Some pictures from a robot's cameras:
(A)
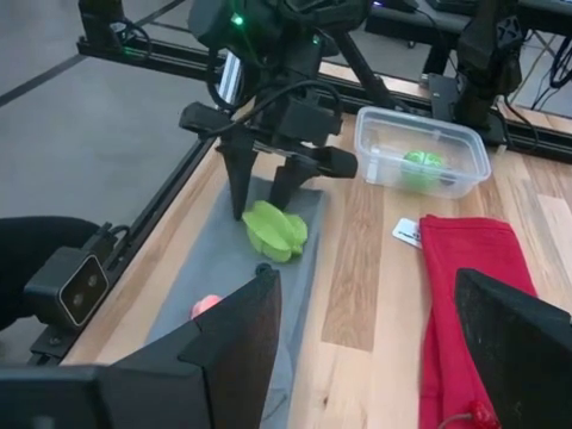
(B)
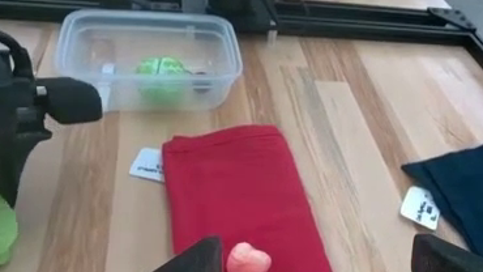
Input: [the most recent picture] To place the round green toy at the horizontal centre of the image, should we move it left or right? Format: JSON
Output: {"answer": "right"}
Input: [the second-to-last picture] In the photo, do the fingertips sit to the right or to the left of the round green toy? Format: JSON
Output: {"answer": "left"}
